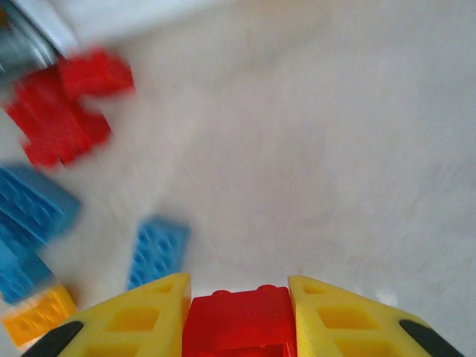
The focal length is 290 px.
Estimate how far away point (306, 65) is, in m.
0.180
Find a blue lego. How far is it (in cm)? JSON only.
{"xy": [162, 239], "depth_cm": 19.3}
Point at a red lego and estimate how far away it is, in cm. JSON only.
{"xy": [97, 74], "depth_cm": 17.7}
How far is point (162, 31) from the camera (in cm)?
19.6
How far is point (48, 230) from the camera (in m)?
0.213
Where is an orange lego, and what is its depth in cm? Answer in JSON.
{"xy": [47, 309], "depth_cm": 22.6}
